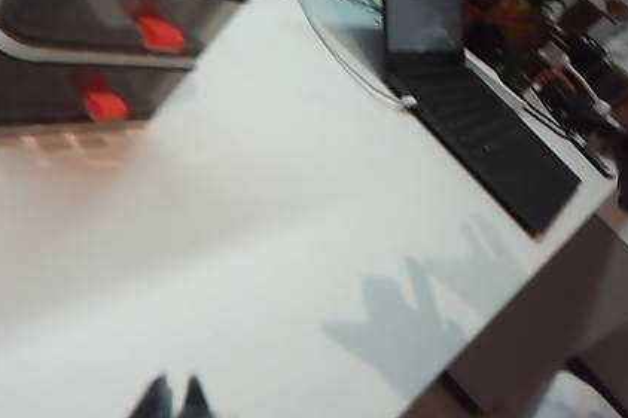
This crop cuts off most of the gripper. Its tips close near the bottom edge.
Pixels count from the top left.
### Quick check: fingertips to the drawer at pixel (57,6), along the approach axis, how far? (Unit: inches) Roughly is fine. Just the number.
8

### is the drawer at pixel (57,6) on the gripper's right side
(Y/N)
N

